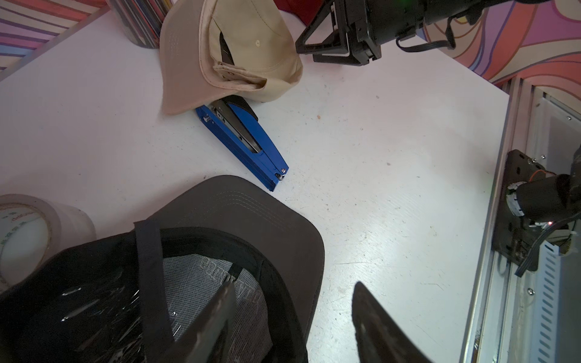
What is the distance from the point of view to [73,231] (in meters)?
0.209

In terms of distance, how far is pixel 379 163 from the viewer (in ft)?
1.089

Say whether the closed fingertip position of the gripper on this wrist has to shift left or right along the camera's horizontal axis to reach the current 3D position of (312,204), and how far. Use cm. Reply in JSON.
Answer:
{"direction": "right", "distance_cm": 3.0}

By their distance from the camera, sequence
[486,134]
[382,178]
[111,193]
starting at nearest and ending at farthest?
[111,193]
[382,178]
[486,134]

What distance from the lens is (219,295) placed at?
8.3cm

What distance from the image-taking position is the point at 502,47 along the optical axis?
1.446 feet

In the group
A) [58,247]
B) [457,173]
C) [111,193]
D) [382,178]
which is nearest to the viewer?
[58,247]

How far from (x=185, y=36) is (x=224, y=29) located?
0.200 ft

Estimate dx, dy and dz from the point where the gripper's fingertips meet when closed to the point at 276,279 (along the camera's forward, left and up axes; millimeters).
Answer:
(119, 16, -50)

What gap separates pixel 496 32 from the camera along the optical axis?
1.404 feet

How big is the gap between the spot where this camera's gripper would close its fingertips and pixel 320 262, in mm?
159

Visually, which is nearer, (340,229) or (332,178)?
(340,229)

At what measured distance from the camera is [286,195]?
29.1 centimetres

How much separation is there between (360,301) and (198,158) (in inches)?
10.61

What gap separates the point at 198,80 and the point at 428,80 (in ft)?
1.406

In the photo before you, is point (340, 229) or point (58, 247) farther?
point (340, 229)

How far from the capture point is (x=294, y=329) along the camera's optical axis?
0.595ft

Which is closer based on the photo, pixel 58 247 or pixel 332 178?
pixel 58 247

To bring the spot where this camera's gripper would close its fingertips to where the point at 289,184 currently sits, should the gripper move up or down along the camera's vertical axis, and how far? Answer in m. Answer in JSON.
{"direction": "up", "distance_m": 0.043}

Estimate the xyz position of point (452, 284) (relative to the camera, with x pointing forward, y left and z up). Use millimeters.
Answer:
(290, -230, -142)

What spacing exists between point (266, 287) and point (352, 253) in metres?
0.126

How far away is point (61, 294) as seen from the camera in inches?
5.76

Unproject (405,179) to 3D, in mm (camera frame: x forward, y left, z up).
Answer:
(331, -186, -1)

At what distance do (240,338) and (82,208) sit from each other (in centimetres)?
23.7

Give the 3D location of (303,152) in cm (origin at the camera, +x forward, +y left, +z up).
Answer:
(31.7, -1.8, 3.8)

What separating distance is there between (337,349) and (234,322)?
0.127 meters

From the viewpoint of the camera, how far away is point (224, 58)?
0.921ft
